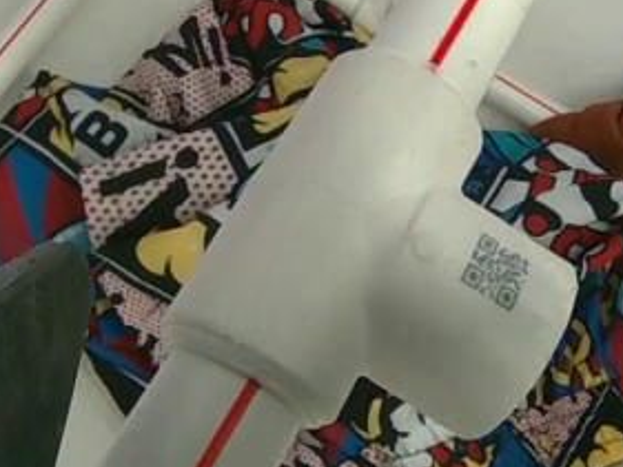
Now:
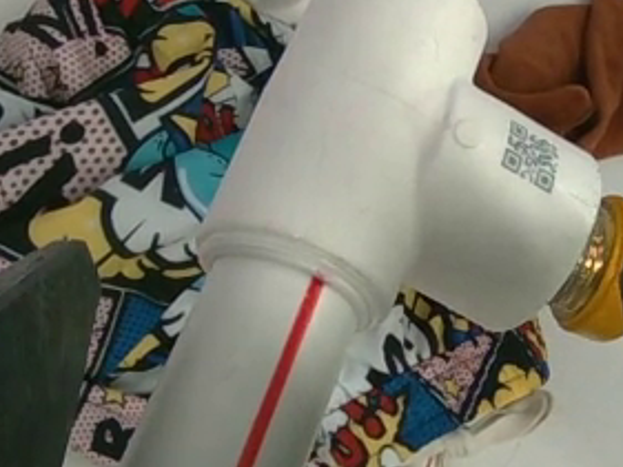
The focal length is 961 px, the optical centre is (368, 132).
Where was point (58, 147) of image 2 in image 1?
[173, 171]
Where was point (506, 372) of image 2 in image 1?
[603, 434]
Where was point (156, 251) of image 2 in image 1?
hidden
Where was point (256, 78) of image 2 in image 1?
hidden
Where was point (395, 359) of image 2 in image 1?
hidden
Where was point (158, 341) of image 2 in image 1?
hidden
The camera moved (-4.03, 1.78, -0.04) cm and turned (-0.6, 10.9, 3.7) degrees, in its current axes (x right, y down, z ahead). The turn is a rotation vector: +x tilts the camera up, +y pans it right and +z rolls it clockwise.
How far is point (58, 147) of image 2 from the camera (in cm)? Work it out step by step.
Match in image 1: (173, 171)
Lens distortion: small
Without the rotation = (173, 171) rotated by (0.6, -10.9, -3.7) degrees = (-24, 182)
Shift in x = -24 - 58 = -82 px
Pixels from centre = -24 - 368 = -392 px
Depth = (focal length * move right - pixels from centre * move ahead) / shift = (961 * (-4.03) - (-392) * (-0.04)) / (-82) = (-3872.83 - 15.68) / (-82) = -3888.51 / (-82) = 47.4 cm
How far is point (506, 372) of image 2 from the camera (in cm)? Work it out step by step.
Match in image 1: (603, 434)
Lens distortion: small
Without the rotation = (603, 434) rotated by (0.6, -10.9, -3.7) degrees = (433, 405)
Shift in x = 433 - 506 = -73 px
Pixels from centre = 433 - 368 = 65 px
Depth = (focal length * move right - pixels from centre * move ahead) / shift = (961 * (-4.03) - 65 * (-0.04)) / (-73) = (-3872.83 - (-2.6)) / (-73) = -3870.23 / (-73) = 53.0 cm
